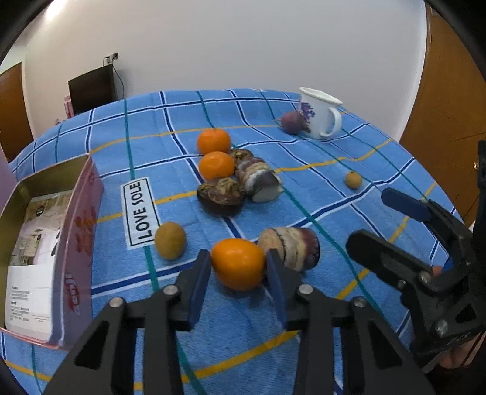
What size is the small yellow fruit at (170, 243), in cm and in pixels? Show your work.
Actual size ≈ 2.9 cm
Endpoints: (170, 221), (170, 260)
Size in pixels = 260 − 221 = 39 px
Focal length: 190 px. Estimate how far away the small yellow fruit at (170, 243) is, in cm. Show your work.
Distance = focal length × actual size ÷ size in pixels = 190 × 2.9 ÷ 39 = 14.1 cm
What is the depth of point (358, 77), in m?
0.800
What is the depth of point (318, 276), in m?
0.133
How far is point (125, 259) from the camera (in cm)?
12.9
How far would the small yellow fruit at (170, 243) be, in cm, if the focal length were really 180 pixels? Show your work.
Distance = focal length × actual size ÷ size in pixels = 180 × 2.9 ÷ 39 = 13.4 cm
